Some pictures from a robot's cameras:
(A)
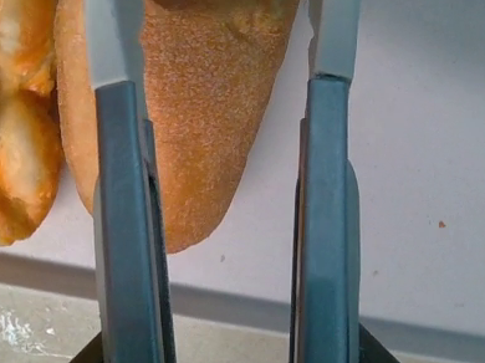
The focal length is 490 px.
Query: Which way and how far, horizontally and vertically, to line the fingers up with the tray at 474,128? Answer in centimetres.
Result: 9.6 right / 0.0 up
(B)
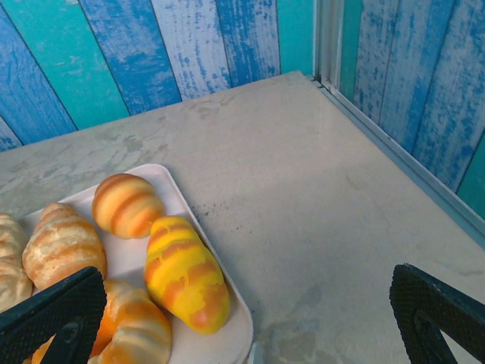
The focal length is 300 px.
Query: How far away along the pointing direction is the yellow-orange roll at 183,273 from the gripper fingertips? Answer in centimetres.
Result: 10.3
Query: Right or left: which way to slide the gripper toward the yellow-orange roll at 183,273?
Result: left
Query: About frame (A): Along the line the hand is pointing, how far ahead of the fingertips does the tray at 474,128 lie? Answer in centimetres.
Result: 11.1
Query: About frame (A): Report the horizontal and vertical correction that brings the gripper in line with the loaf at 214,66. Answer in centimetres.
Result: 0.5 left / 3.9 up
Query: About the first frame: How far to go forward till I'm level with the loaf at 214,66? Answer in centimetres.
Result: 5.7
